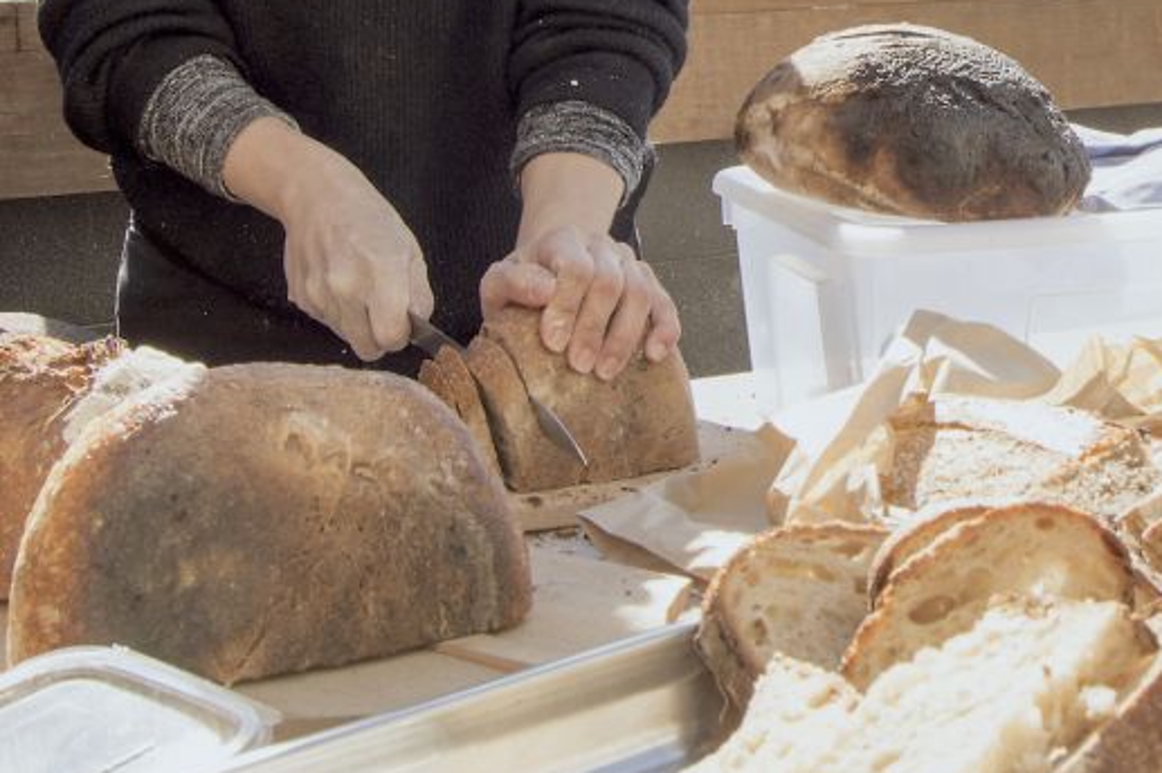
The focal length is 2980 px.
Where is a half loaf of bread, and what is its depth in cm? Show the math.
Pixel: (585, 407)
Opposite edges: (470, 369), (697, 448)
Apparent span = √((697 − 470)² + (448 − 369)²) = 240 px
Physical span ≈ 15.7 cm
Depth = focal length × physical span / apparent span = 2980 × 15.7 / 240 = 194.9 cm
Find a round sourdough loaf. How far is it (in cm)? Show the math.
Pixel: (913, 129)
Opposite edges: (742, 106), (1084, 156)
Apparent span = √((1084 − 742)² + (156 − 106)²) = 346 px
Physical span ≈ 24.5 cm
Depth = focal length × physical span / apparent span = 2980 × 24.5 / 346 = 211.0 cm
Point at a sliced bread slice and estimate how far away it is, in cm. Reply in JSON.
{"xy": [947, 749], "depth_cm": 121.2}
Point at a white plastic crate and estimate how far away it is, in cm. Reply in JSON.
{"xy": [1041, 279], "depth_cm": 203.8}
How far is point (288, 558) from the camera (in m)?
1.640
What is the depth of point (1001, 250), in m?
2.033
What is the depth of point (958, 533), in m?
1.375
